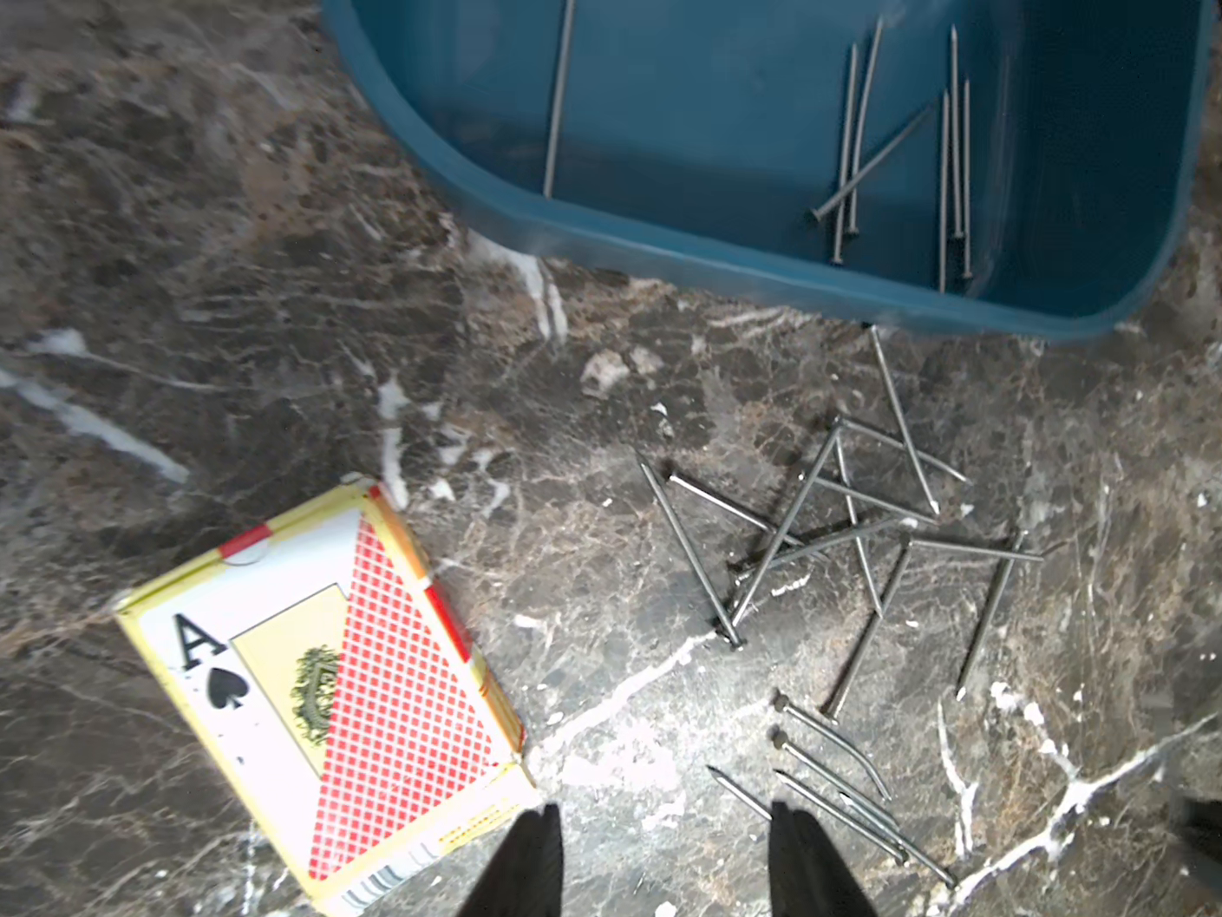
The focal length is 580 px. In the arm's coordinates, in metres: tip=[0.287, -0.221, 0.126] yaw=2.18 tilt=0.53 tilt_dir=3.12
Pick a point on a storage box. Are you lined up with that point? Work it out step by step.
Storage box: at (751, 135)
Going straight down, the gripper lands at: (563, 648)
Offset right in the picture ≈ 0.065 m
Offset up in the picture ≈ 0.165 m
Picture right, in the arm's axes = (cos(yaw), sin(yaw)) = (cos(2.18), sin(2.18)) = (-0.572, 0.820)
Picture up, in the arm's axes = (-sin(yaw), cos(yaw)) = (-0.820, -0.572)
Move = offset right × picture right + offset up × picture up = 0.065 × (-0.572, 0.820) + 0.165 × (-0.820, -0.572) = (-0.172, -0.041) m
Target = tip + move = (0.287, -0.221) + (-0.172, -0.041) = (0.115, -0.262) m
Distance to move = √((-0.172)² + (-0.041)²) = 0.177 m
Lined up (within 0.02 m)? 0.177 ≥ 0.02, so no
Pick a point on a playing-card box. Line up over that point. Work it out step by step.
Playing-card box: at (329, 686)
Going straight down, the gripper lands at: (563, 648)
Offset right in the picture ≈ -0.067 m
Offset up in the picture ≈ 0.000 m
Picture right, in the arm's axes = (cos(yaw), sin(yaw)) = (cos(2.18), sin(2.18)) = (-0.572, 0.820)
Picture up, in the arm's axes = (-sin(yaw), cos(yaw)) = (-0.820, -0.572)
Move = offset right × picture right + offset up × picture up = -0.067 × (-0.572, 0.820) + 0.000 × (-0.820, -0.572) = (0.038, -0.055) m
Target = tip + move = (0.287, -0.221) + (0.038, -0.055) = (0.325, -0.276) m
Distance to move = √(0.038² + (-0.055)²) = 0.067 m
Lined up already (within 0.02 m)? 0.067 ≥ 0.02, so no
